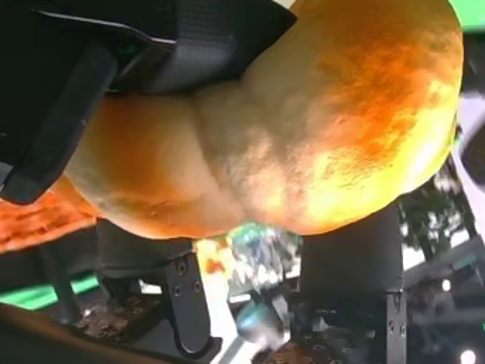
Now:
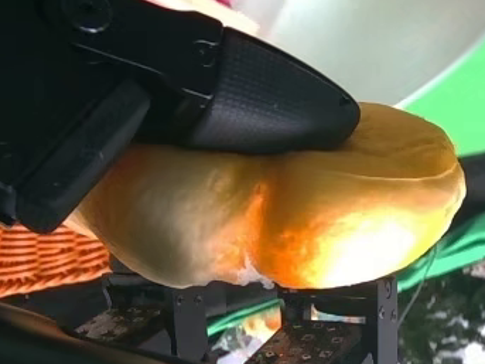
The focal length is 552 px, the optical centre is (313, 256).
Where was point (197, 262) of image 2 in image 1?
moved
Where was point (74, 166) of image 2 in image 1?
on the gripper
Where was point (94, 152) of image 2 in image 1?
on the gripper
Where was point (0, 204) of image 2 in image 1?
on the gripper
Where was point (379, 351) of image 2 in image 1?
on the gripper
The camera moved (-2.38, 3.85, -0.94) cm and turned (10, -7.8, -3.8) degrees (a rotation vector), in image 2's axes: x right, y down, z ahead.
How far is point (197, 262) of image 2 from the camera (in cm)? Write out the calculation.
Same point in image 1: it moved, so can't triangulate
Depth ≈ 9.0 cm
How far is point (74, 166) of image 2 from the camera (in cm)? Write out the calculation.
Same point in image 1: it moves with the camera, so can't triangulate
Depth ≈ 6.7 cm
